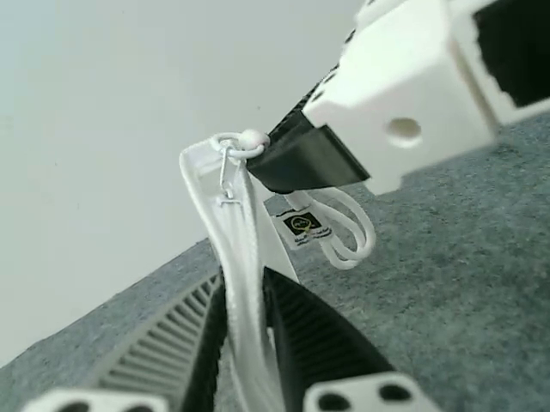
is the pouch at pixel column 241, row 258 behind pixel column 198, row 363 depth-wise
Yes.
